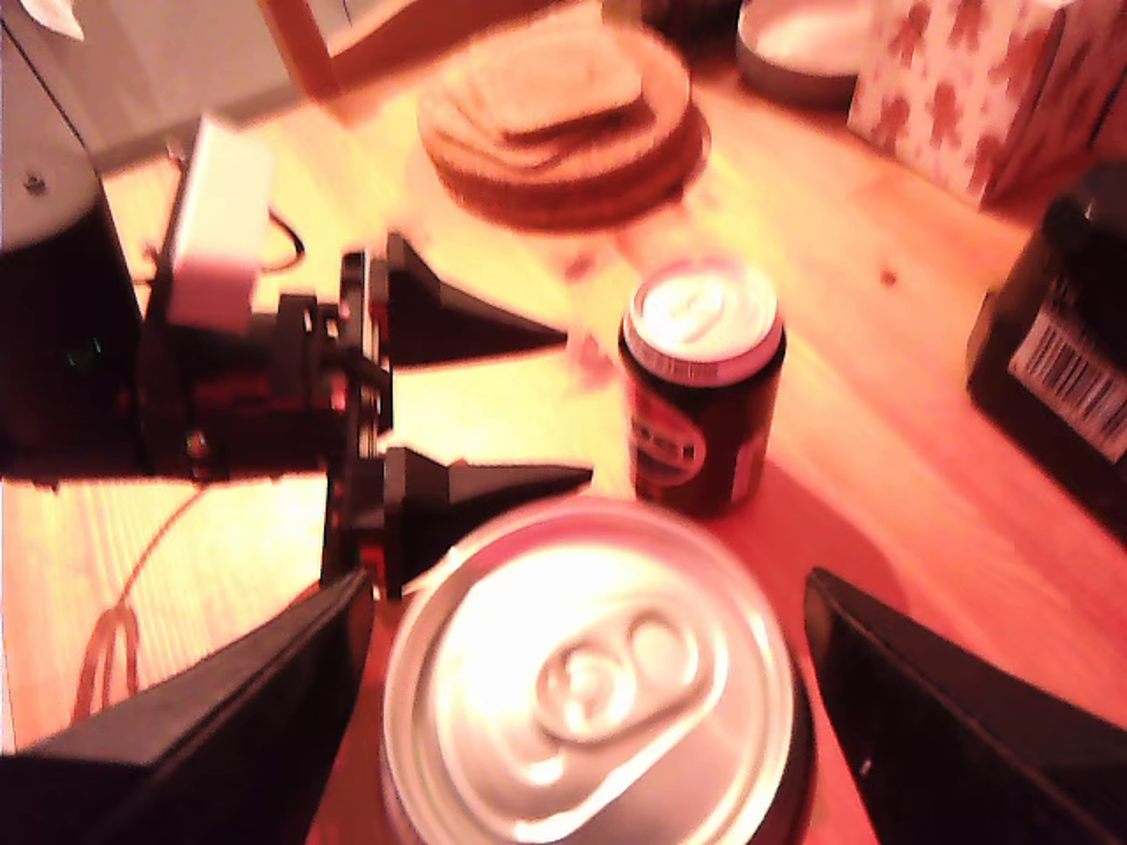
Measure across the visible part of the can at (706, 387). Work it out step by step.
Actual size ≈ 5.8 cm
Endpoints: (627, 387), (777, 387)
Apparent size = 777 − 627 = 150 px
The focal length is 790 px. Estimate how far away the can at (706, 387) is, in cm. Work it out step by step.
Distance from the camera = focal length × actual size ÷ apparent size = 790 × 5.8 ÷ 150 = 30.5 cm
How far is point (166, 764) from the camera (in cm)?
7.7
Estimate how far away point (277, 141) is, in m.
0.59
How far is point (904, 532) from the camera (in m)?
0.36
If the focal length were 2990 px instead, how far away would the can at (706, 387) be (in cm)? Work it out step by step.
Distance from the camera = focal length × actual size ÷ apparent size = 2990 × 5.8 ÷ 150 = 115.6 cm
